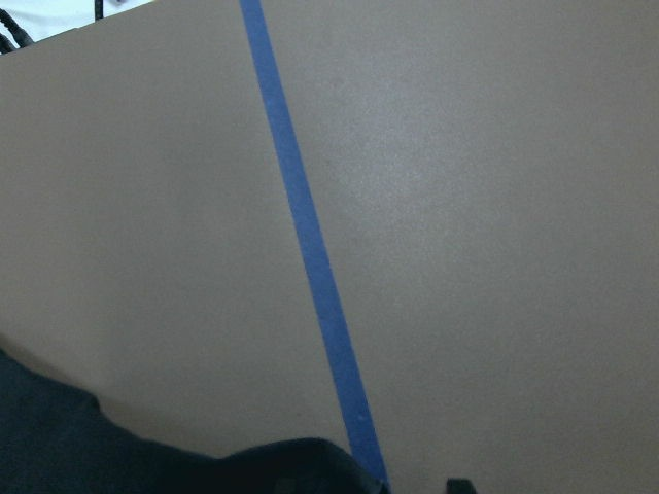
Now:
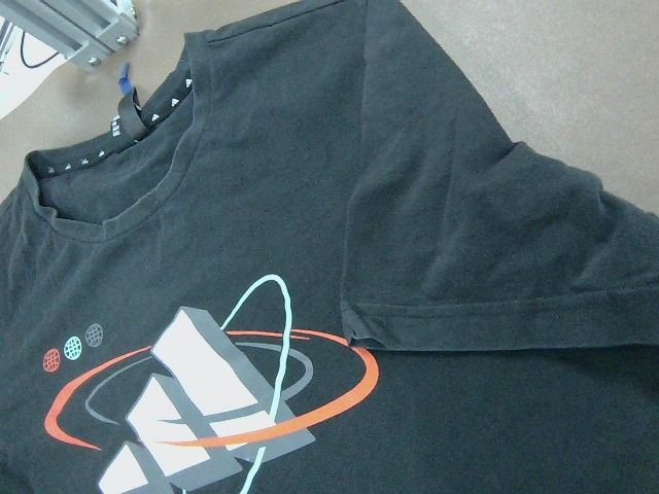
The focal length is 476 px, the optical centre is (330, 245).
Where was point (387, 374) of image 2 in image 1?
out of view
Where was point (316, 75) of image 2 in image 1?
out of view
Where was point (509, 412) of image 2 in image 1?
out of view
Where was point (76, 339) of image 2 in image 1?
out of view
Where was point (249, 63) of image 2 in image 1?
out of view
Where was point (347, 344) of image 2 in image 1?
out of view
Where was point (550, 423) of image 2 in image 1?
out of view
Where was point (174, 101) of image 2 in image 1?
out of view
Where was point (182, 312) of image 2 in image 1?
out of view
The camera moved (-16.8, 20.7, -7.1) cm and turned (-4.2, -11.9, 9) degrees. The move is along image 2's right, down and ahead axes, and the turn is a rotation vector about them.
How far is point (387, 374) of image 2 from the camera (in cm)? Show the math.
In image 1: out of view, so can't triangulate
Depth ≈ 26.5 cm
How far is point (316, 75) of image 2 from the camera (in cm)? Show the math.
In image 1: out of view, so can't triangulate
Depth ≈ 32.2 cm
